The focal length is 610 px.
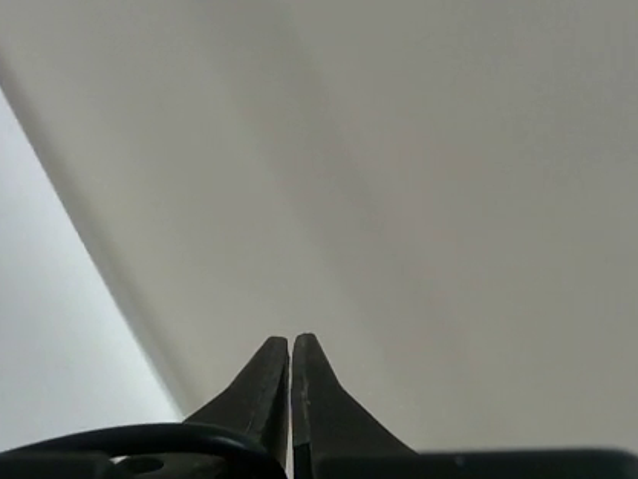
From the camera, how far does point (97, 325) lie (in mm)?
562

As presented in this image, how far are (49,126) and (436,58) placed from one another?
1.240ft

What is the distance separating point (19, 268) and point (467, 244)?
1.240 ft

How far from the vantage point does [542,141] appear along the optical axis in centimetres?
42.0

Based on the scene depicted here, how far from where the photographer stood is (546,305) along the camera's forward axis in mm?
445

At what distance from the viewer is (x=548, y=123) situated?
1.365 feet

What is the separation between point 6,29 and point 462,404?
53.9cm

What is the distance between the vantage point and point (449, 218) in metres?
0.457

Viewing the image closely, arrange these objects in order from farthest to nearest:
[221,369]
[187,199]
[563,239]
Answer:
1. [221,369]
2. [187,199]
3. [563,239]

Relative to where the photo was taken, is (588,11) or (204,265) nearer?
(588,11)

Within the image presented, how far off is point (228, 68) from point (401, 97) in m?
0.146

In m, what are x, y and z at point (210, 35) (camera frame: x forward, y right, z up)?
(0.495, -0.088, 0.164)

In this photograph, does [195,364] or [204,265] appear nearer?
[204,265]

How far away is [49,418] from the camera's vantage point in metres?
0.484

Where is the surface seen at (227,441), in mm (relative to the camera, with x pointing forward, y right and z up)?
(80, -12, -27)

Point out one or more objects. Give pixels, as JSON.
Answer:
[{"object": "thin cable", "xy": [181, 435]}]

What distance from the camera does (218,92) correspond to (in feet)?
1.657

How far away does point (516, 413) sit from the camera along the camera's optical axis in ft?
1.559
